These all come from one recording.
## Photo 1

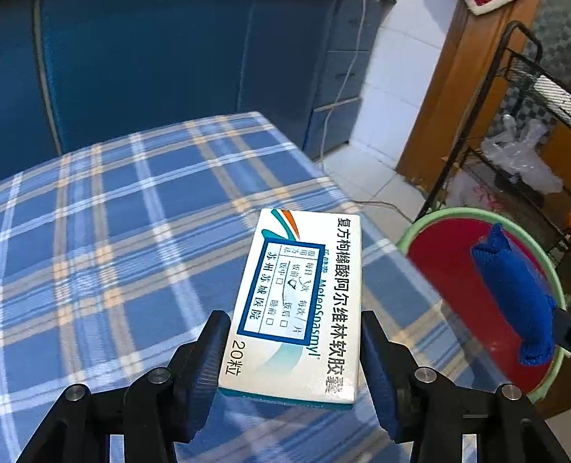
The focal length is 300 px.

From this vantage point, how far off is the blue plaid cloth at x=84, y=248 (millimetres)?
189 millimetres
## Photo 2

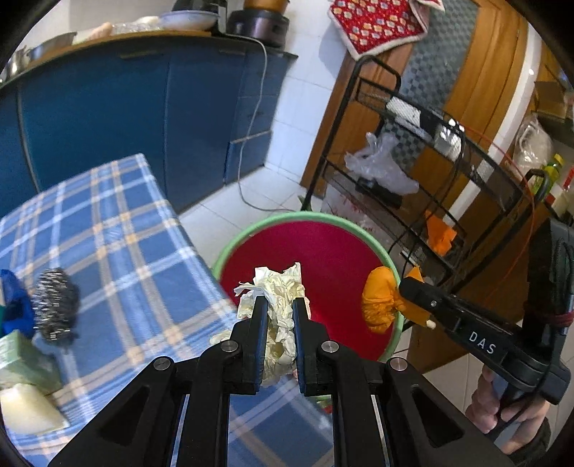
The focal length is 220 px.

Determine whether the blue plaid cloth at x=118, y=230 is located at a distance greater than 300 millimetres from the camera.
no
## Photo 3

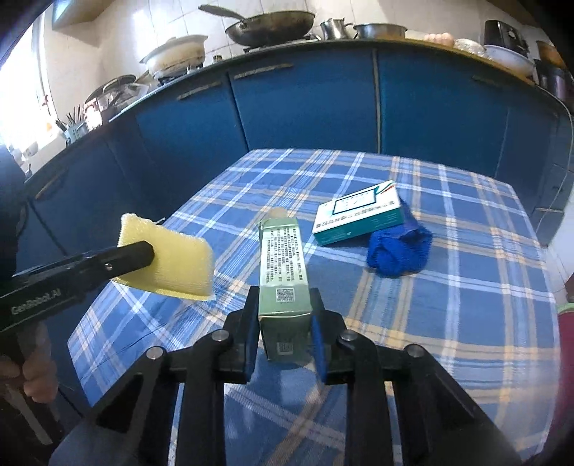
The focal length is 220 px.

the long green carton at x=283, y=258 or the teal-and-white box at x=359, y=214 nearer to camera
the long green carton
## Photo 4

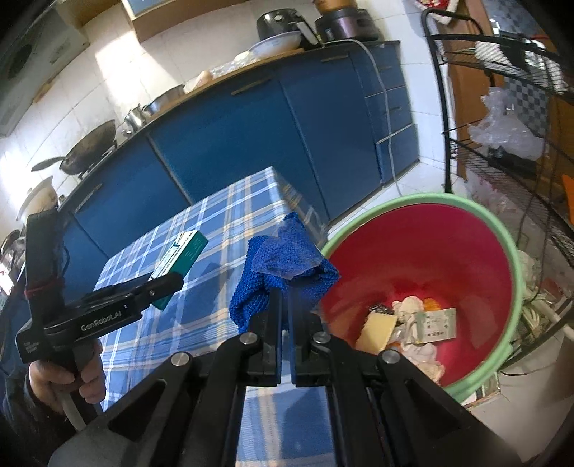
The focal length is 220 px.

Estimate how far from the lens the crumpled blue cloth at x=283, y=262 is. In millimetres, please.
132 millimetres
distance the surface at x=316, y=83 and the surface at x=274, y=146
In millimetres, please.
309 millimetres
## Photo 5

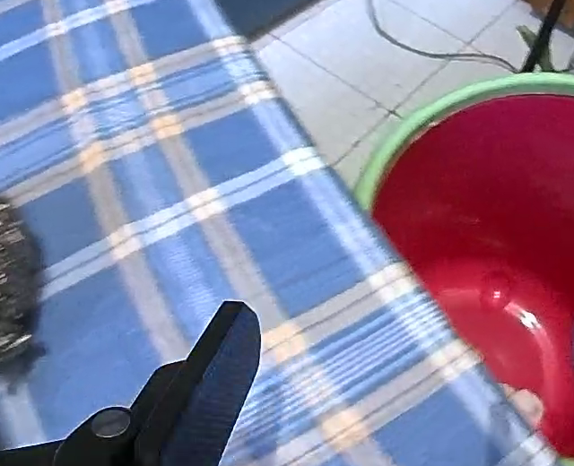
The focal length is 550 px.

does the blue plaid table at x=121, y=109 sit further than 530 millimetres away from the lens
no
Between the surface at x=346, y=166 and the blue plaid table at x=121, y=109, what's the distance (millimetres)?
718 millimetres
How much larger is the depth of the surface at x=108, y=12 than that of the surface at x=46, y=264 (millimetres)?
81 millimetres
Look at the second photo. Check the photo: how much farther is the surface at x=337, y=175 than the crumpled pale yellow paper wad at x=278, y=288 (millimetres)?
379 millimetres
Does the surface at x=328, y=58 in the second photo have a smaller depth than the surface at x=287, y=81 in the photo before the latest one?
no
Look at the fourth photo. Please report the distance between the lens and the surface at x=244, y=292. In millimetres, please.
124 millimetres
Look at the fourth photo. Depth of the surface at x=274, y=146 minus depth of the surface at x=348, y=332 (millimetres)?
423 millimetres
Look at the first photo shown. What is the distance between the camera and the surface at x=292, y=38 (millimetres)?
727 millimetres
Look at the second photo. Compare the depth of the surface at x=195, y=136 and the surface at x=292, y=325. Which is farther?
the surface at x=195, y=136
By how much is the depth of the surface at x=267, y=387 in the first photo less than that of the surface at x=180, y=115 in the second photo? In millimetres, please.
530 millimetres
